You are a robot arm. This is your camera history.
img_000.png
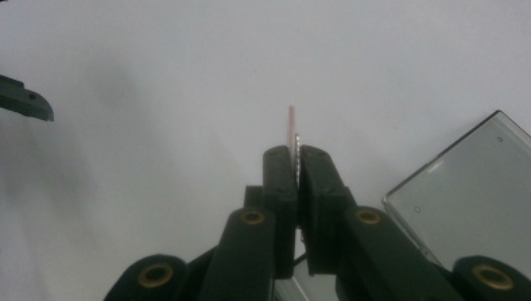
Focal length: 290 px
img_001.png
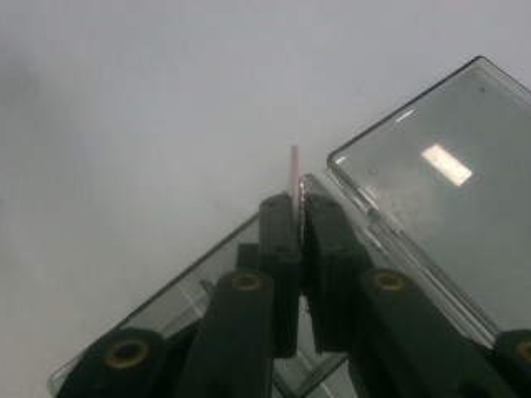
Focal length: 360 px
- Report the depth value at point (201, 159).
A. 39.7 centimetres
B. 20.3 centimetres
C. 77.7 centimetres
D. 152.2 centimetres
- B.
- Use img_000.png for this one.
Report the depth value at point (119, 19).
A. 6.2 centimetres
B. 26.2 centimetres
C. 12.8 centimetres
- B.
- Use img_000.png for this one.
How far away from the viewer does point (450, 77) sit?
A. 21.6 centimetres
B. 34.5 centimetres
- A.
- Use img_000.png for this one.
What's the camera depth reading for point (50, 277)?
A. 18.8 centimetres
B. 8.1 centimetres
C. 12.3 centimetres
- A.
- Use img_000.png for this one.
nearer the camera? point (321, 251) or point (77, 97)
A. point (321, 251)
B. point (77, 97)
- A.
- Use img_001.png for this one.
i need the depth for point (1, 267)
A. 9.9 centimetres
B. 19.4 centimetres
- B.
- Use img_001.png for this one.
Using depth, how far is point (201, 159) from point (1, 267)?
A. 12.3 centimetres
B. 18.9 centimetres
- A.
